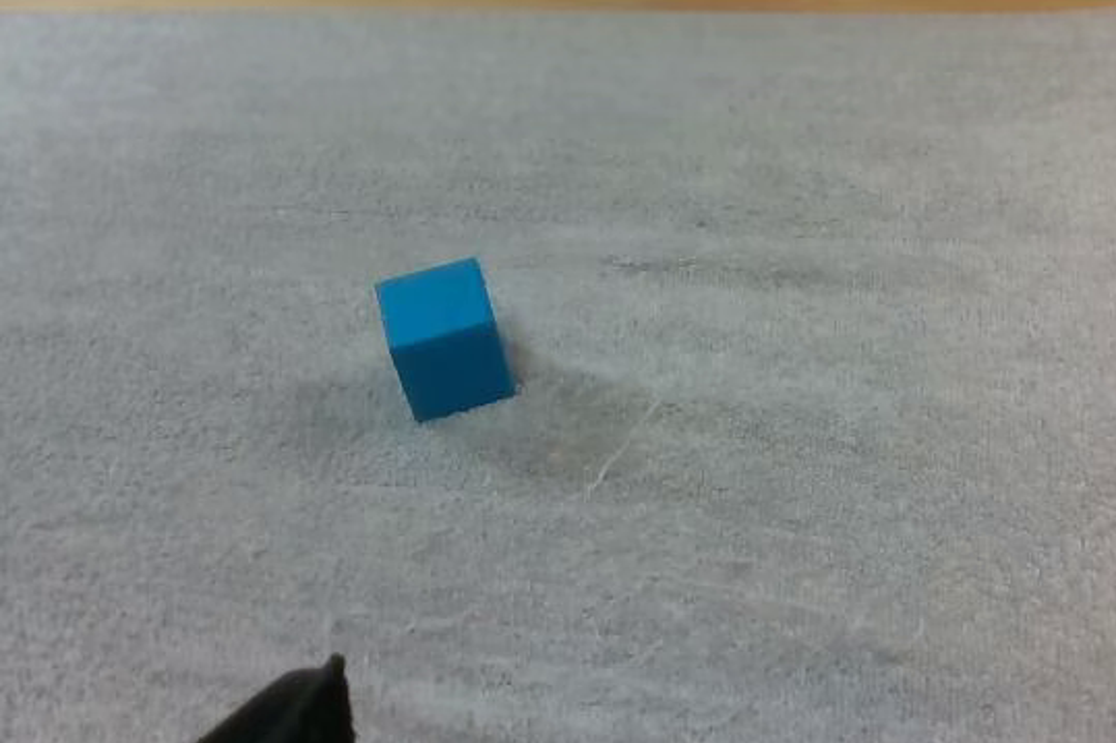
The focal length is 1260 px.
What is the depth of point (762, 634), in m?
0.39
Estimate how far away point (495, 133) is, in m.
0.63
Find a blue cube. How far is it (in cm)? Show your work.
Pixel: (446, 340)
Edges: (423, 270), (464, 411)
Size in pixels = √((464 - 423)² + (411 - 270)²) = 147 px
Real size ≈ 5.6 cm
Distance from the camera = focal length · real size / size in pixels = 1260 · 5.6 / 147 = 48.0 cm
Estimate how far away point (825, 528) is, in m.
0.42
